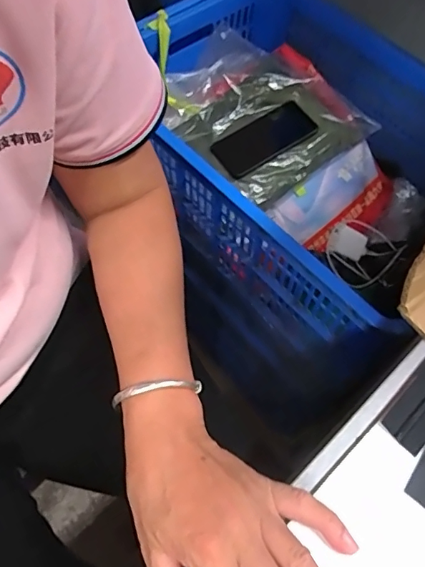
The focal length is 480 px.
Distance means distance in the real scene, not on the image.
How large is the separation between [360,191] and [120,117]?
60.0 centimetres

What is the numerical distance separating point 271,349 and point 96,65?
0.608 metres

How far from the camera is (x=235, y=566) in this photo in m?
0.267

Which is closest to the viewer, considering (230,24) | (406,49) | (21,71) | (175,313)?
(21,71)

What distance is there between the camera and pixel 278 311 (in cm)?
73.7

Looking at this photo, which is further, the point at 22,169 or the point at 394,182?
the point at 394,182

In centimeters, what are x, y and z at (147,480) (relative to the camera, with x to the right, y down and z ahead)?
(-4.0, 12.0, 29.6)

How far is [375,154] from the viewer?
0.886 m

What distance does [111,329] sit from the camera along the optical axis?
1.226ft

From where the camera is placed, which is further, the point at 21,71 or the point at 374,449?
the point at 374,449

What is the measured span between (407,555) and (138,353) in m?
0.214

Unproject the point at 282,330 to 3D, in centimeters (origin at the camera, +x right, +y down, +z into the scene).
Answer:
(10.9, 7.2, 74.6)

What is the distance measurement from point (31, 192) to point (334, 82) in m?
0.731

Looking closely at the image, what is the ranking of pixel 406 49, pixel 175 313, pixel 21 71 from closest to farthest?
pixel 21 71 < pixel 175 313 < pixel 406 49

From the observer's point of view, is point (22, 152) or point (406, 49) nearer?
point (22, 152)

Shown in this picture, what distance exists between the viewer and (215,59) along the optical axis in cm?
86.3

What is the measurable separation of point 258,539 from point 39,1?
0.987 ft

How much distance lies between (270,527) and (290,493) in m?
0.025

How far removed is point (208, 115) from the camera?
81.3cm

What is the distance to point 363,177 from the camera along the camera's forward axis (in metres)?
0.834

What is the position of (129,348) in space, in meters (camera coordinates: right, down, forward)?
(-0.061, 0.047, 0.355)

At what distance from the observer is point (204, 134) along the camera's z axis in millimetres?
791

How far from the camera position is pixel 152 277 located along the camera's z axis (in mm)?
382
